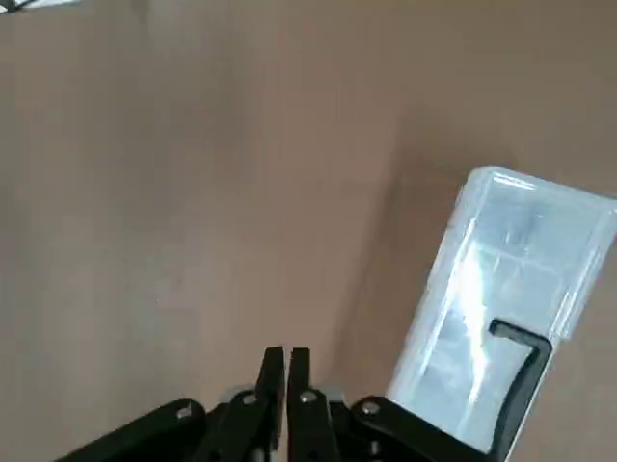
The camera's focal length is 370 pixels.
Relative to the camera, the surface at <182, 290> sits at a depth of 50.5cm.
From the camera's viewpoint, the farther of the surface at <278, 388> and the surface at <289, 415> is the surface at <278, 388>.
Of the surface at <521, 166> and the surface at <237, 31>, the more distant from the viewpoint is the surface at <237, 31>.
